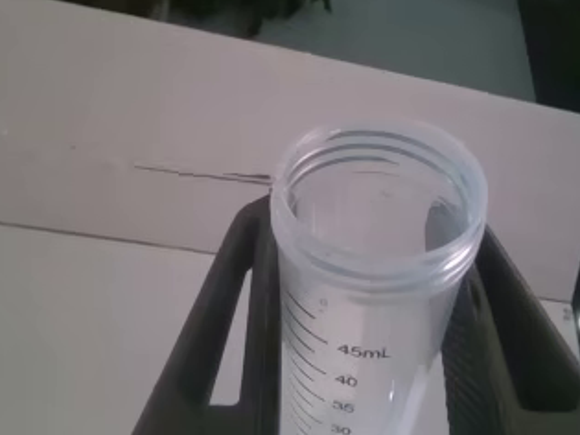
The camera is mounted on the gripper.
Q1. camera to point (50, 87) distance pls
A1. The z-distance from the camera to point (50, 87) is 105.9cm.

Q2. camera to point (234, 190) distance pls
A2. The z-distance from the camera to point (234, 190) is 113.4cm.

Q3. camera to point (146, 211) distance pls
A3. The z-distance from the camera to point (146, 211) is 110.3cm.

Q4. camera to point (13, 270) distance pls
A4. The z-distance from the camera to point (13, 270) is 102.0cm.

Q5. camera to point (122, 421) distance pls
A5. The z-distance from the camera to point (122, 421) is 95.1cm.

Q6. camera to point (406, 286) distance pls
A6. The z-distance from the camera to point (406, 286) is 9.3cm.

